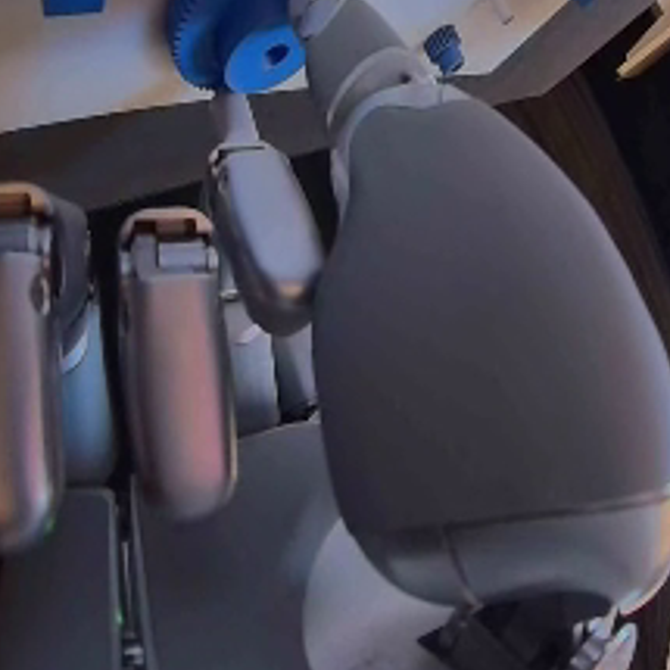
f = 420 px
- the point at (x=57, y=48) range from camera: 9 centimetres
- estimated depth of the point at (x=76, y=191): 18 centimetres
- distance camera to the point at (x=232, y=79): 11 centimetres
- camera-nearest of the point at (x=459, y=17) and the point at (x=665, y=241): the point at (x=459, y=17)
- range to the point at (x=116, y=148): 16 centimetres
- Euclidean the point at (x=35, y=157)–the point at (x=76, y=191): 4 centimetres
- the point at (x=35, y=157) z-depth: 14 centimetres
